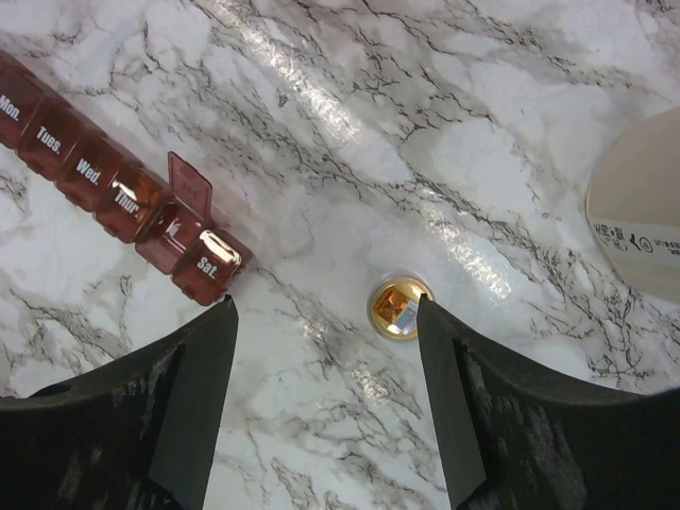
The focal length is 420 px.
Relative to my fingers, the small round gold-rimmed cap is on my right.
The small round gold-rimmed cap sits 24cm from the camera.
